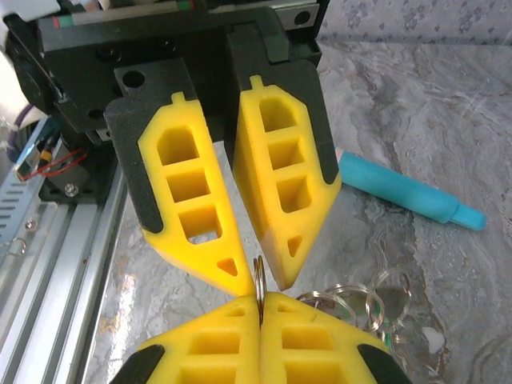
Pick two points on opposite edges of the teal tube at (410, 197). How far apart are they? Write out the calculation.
Real size ≈ 3.0 cm
Opposite edges: (406, 207), (417, 181)
Size in pixels = √((417 - 406)² + (207 - 181)²) = 28 px
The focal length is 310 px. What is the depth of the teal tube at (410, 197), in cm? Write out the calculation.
Distance from the camera = focal length × real size / size in pixels = 310 × 3.0 / 28 = 33.2 cm
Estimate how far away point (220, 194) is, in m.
0.090
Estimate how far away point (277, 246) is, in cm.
9.5
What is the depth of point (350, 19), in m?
0.601
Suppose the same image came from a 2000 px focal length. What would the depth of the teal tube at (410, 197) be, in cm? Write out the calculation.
Distance from the camera = focal length × real size / size in pixels = 2000 × 3.0 / 28 = 214.3 cm
